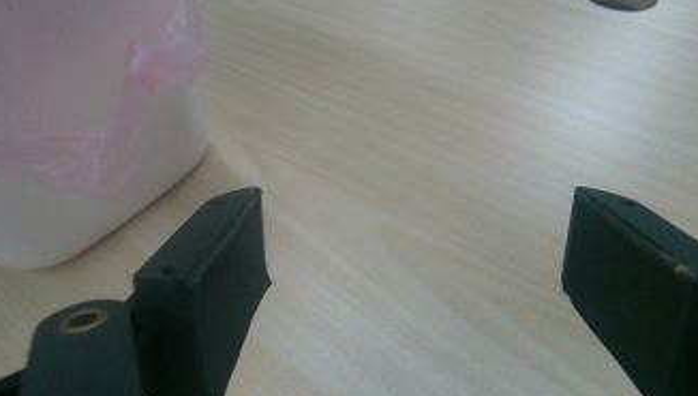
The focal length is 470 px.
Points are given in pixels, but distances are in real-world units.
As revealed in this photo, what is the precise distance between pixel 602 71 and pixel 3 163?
0.284 m

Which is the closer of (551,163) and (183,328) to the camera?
(183,328)

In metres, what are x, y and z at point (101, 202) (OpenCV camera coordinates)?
(-0.100, 0.002, 0.193)

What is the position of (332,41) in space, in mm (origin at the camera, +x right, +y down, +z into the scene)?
(-10, -99, 292)

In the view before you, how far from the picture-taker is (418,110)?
0.245 m

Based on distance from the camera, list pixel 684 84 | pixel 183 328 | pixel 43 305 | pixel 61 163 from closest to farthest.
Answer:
pixel 183 328 < pixel 61 163 < pixel 43 305 < pixel 684 84

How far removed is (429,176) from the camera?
21.5 cm

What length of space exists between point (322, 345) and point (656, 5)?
31.5 cm

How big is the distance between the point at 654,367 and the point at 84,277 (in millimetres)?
199

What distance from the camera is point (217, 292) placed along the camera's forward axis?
76 millimetres

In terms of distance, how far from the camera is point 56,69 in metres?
0.153

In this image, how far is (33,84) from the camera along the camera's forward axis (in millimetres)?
150

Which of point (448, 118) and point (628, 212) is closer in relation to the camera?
point (628, 212)

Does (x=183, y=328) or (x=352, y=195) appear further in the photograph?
(x=352, y=195)

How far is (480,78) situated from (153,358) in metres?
0.235

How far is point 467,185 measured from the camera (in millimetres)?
210

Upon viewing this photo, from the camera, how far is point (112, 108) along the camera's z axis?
0.569 ft

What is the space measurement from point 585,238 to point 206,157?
0.188m

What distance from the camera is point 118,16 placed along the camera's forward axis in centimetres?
15.9

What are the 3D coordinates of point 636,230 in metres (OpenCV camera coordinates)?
(0.049, 0.006, 0.077)

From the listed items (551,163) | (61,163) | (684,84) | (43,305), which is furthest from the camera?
(684,84)

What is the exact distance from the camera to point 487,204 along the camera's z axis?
203mm
